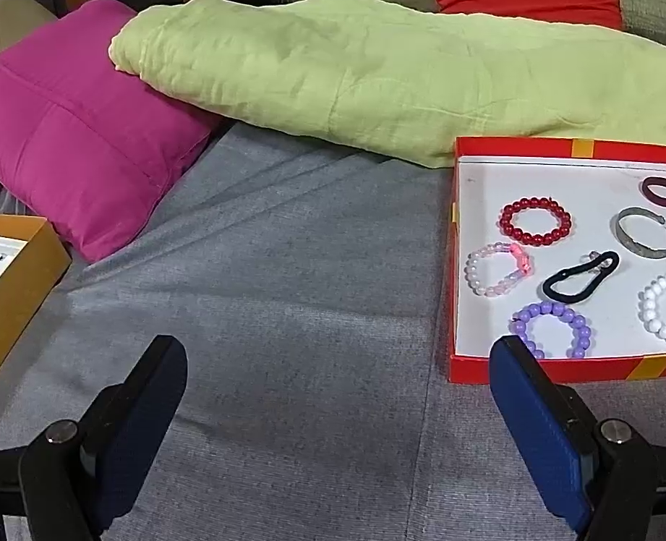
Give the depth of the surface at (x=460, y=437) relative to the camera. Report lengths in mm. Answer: Approximately 240 millimeters.
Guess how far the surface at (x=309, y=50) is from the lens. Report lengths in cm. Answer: Approximately 44.2 centimeters.
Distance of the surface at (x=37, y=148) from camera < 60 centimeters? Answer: Yes.
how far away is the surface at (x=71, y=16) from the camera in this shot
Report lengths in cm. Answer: Approximately 52.2 centimeters.
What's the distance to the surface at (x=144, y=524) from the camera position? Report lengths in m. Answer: Approximately 0.221 meters.
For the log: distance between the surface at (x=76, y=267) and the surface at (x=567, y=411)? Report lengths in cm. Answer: Approximately 47.2 centimeters.
